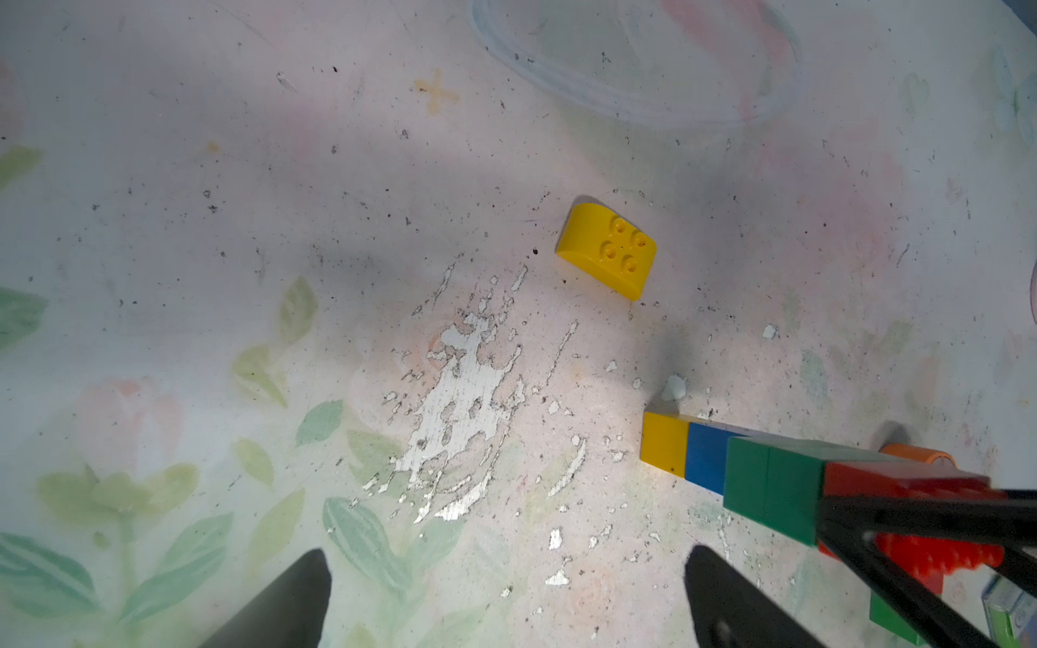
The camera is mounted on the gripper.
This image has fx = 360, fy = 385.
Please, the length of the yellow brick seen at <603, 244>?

It's 5.9 centimeters long.

